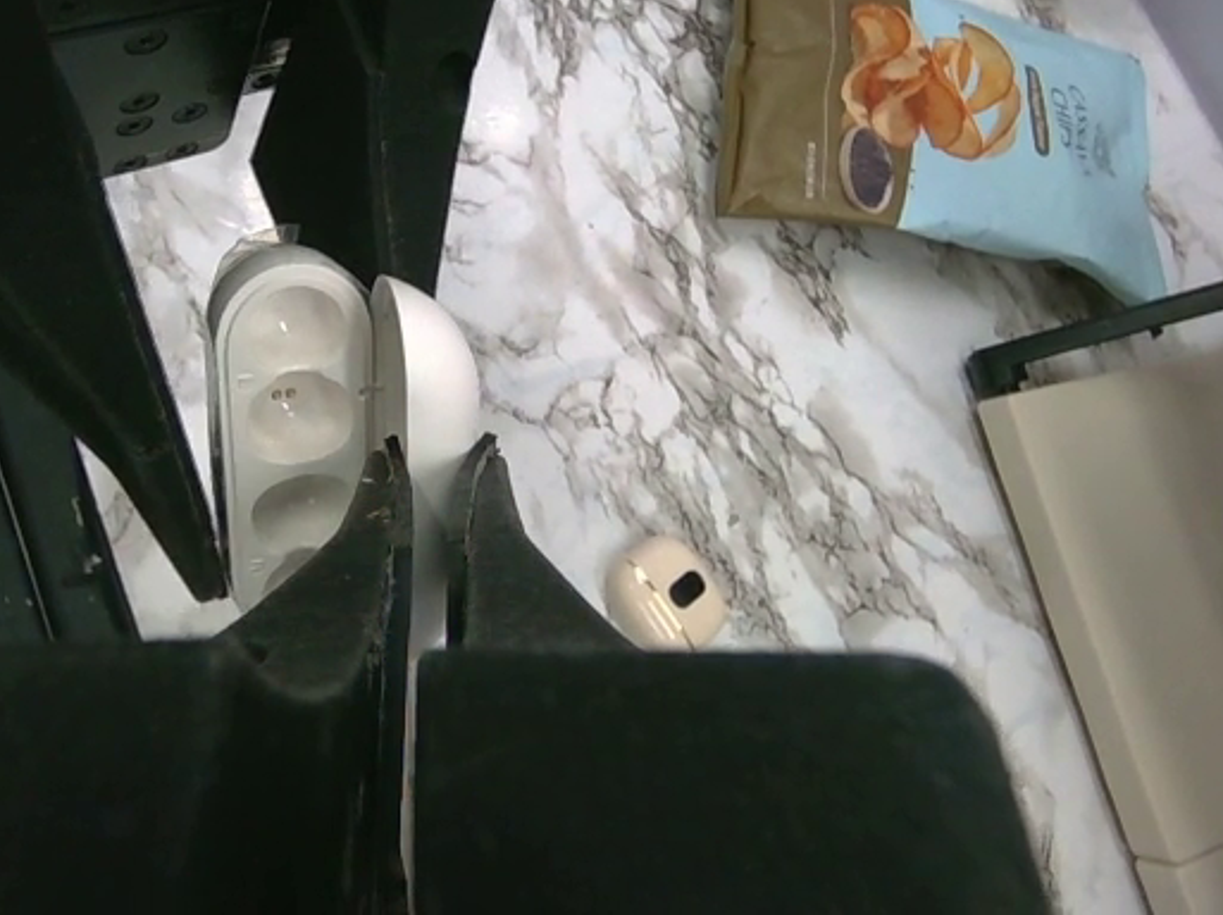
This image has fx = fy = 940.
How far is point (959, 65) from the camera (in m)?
0.516
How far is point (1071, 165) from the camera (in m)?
0.503
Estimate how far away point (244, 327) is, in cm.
13.8
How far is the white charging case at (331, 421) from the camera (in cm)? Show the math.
True size ~ 4.1 cm
Opposite edges: (210, 428), (477, 413)
Size in pixels = sqrt((477 - 210)**2 + (428 - 413)**2) = 267 px
Distance from the camera = focal length * true size / size in pixels = 940 * 4.1 / 267 = 14.4 cm
